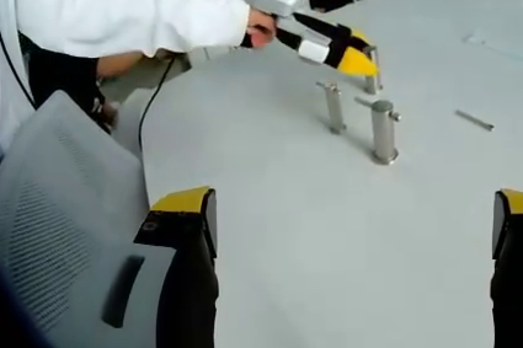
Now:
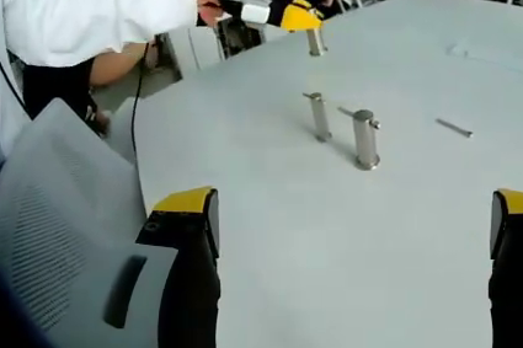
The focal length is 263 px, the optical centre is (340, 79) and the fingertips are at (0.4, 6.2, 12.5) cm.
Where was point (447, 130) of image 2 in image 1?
[468, 123]
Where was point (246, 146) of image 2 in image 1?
[257, 139]
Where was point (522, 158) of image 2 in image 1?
out of view
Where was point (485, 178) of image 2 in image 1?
[501, 173]
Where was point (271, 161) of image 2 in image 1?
[282, 154]
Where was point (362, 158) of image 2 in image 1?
[379, 152]
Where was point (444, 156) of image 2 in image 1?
[464, 150]
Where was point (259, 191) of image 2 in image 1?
[269, 186]
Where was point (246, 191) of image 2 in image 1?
[256, 186]
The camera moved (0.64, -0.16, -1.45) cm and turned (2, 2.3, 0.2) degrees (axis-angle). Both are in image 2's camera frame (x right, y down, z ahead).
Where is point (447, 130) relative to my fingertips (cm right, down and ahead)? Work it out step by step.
Match in image 1: (468, 123)
Lens distortion: too large to triangulate
Estimated depth ≈ 29.8 cm
Right of the camera ≈ 13.1 cm
Down from the camera ≈ 6.3 cm
Offset = (right, down, depth) − fingertips = (13.1, 6.3, 29.8) − (0.4, 6.2, 12.5) = (12.7, 0.1, 17.3) cm
Between the fingers? no
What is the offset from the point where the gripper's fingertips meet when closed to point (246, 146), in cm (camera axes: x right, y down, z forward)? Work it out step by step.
Match in image 1: (257, 139)
Lens distortion: small
With the camera's turn undone = (257, 139) rotated by (-2, -2.3, -0.2) degrees = (245, 150)
Shift in y = 150 − 146 = 4 px, too small to triangulate
Estimated depth ≈ 31.8 cm
Right of the camera ≈ -12.2 cm
Down from the camera ≈ 8.8 cm
Offset = (right, down, depth) − fingertips = (-12.2, 8.8, 31.8) − (0.4, 6.2, 12.5) = (-12.6, 2.6, 19.3) cm
Between the fingers? no
